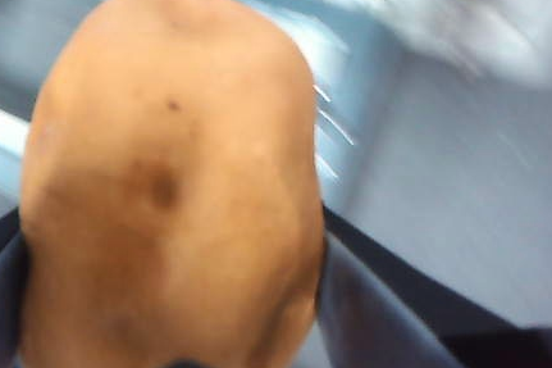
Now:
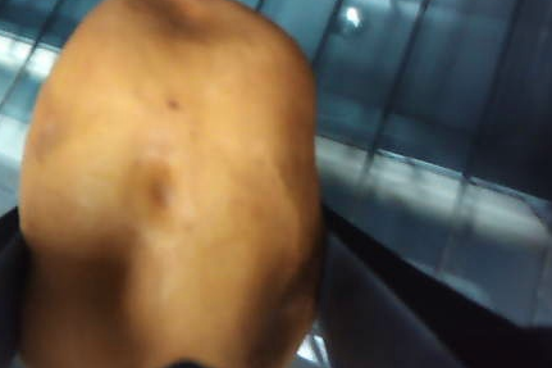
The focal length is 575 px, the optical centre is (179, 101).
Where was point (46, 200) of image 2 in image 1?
moved
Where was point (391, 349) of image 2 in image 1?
on the gripper
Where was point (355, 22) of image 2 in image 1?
out of view
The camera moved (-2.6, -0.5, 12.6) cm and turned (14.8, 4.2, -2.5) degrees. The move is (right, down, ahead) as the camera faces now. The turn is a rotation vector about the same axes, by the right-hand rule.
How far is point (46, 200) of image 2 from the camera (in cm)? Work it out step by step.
Match in image 1: it moved, so can't triangulate
Estimated depth ≈ 9.6 cm
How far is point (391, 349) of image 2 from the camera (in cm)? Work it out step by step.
Match in image 1: it moves with the camera, so can't triangulate
Estimated depth ≈ 9.2 cm
